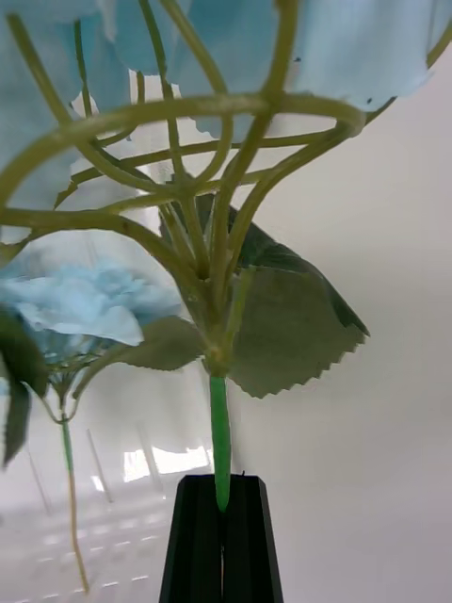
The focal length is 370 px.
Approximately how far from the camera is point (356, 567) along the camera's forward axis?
357 mm

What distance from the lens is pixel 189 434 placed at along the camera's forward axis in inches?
13.19

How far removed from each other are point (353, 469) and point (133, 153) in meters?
0.35

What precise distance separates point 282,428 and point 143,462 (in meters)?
0.13

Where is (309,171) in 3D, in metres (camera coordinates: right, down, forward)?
(0.073, -0.111, 0.314)

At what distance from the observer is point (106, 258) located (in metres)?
0.32

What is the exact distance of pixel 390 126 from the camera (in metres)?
0.31

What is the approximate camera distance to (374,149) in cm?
31.0

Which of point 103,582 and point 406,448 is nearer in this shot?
point 103,582

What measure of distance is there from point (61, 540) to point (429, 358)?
0.38m

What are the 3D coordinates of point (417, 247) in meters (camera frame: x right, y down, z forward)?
(0.168, -0.047, 0.318)

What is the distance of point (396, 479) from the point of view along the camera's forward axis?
34.5 cm

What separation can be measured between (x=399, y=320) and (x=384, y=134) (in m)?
0.16

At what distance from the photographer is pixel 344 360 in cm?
33.2

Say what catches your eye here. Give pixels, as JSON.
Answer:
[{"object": "blue flower", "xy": [358, 46]}]

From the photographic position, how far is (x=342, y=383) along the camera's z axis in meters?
0.34
